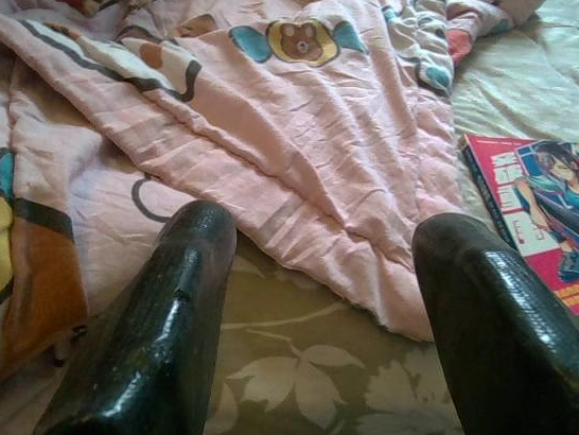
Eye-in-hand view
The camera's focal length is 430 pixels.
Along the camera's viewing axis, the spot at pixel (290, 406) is 29.4 cm out.
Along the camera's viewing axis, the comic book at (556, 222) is 36.7 cm out.
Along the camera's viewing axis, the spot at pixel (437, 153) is 40.0 cm out.
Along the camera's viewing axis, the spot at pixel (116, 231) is 24.5 cm out.
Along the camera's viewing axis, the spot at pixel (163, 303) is 6.2 cm out.
